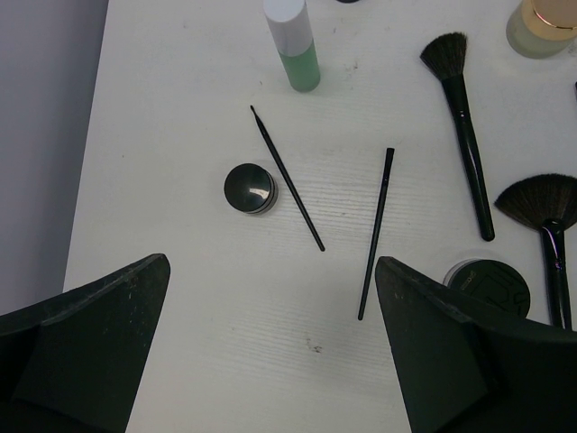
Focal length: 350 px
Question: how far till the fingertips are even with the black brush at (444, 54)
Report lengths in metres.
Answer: Approx. 0.236 metres.

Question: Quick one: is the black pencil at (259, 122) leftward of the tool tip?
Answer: yes

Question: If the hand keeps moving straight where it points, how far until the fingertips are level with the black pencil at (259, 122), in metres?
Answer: Something like 0.220 metres.

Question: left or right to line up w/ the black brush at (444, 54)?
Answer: right

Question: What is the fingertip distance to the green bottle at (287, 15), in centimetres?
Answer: The fingertips are 18.0 centimetres from the green bottle at (287, 15).

